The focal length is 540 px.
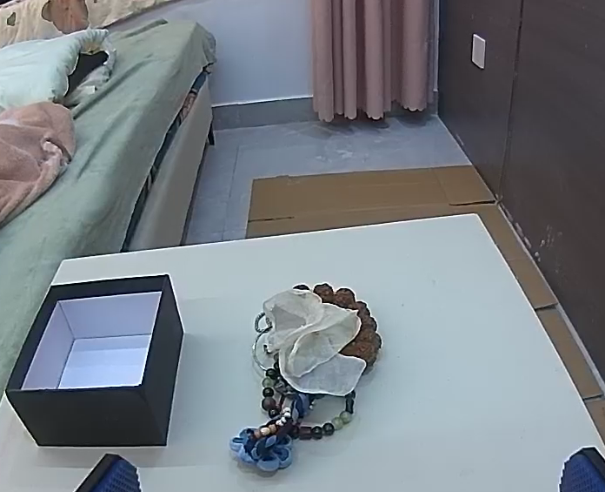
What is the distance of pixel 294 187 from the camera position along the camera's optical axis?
63.20 inches

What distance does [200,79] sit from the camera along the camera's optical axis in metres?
1.644

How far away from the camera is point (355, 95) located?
1.849 metres

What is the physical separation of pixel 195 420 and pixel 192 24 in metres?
1.595

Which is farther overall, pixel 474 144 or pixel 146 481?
pixel 474 144

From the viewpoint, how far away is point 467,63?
61.71 inches

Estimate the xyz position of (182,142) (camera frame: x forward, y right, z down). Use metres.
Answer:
(1.312, -0.302, -0.263)

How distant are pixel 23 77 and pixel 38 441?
2.894ft

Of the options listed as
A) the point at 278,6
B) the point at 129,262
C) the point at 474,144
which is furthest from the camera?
the point at 278,6

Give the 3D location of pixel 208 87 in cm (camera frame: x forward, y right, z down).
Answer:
(195.6, -36.3, -60.4)

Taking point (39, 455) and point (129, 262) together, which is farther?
point (129, 262)

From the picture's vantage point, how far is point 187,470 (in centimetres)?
32.5

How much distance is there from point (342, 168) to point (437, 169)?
299mm

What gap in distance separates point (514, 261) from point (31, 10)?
6.197 feet

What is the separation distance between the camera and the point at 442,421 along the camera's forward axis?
33.6 centimetres

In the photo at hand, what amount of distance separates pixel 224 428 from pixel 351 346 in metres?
0.107

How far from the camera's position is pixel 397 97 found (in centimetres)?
192.4

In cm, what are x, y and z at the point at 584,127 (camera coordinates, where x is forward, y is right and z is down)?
(91.3, 53.6, -24.1)

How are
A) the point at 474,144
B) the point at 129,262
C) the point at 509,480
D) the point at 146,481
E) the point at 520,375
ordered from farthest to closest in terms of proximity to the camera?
the point at 474,144 > the point at 129,262 > the point at 520,375 > the point at 146,481 > the point at 509,480

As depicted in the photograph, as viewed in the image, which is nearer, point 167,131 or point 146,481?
point 146,481

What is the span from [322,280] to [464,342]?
142 mm

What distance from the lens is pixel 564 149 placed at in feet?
3.303

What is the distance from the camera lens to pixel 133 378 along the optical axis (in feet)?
1.294
